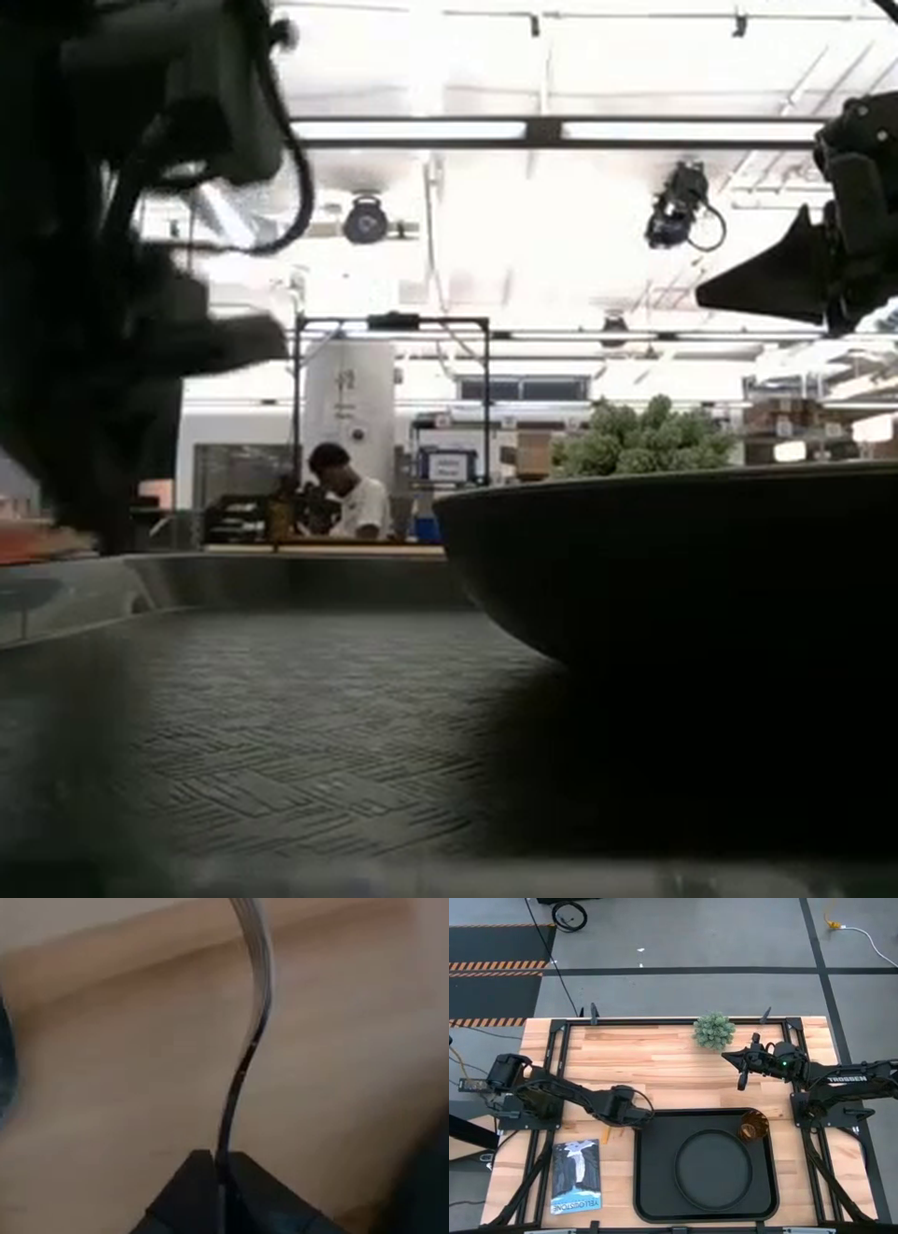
> From where this photo was taken, how far away is the fork at [262, 979] in centimeters? Round it.
13 centimetres
> What is the distance between the camera and the spot at pixel [235, 983] in centimeters? Round it.
13 centimetres
> Estimate how far from the lens the spot at pixel [203, 968] is. I need it in centimeters. Round it.
13 centimetres
> What's the distance to the spot at pixel [110, 930] from the camera position in centimeters? Round it.
13 centimetres
> How much distance separates the camera from the spot at pixel [297, 1098] in centimeters? Round it.
13 centimetres
> Give the 3D distance separating the fork at [262, 979] and the spot at pixel [134, 1049]. I need it in centimeters. Round it.
4 centimetres
> camera to the spot at pixel [134, 1049] distance pls
I need it in centimeters. Round it.
13 centimetres
> What's the spatial distance between the spot at pixel [203, 968] and the spot at pixel [297, 1098] in centimeters? Round it.
4 centimetres
